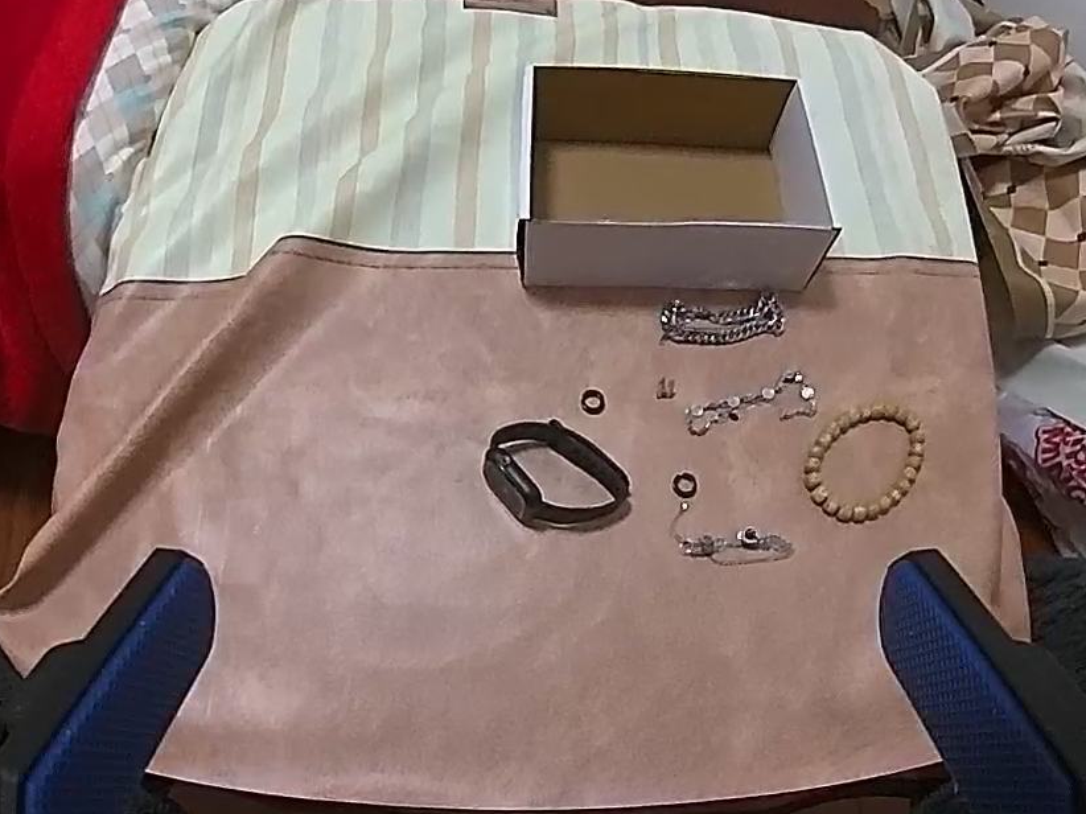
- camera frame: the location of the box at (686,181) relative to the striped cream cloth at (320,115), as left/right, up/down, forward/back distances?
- right by 9.9in, down by 2.0in, back by 0.4in
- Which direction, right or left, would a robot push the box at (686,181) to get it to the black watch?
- left
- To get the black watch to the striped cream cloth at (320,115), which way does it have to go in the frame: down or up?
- up
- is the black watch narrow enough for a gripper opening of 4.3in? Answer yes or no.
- yes
